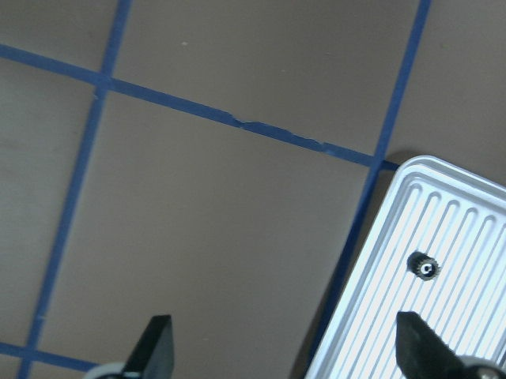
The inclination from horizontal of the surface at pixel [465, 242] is 0°.
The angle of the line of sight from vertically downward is 8°.
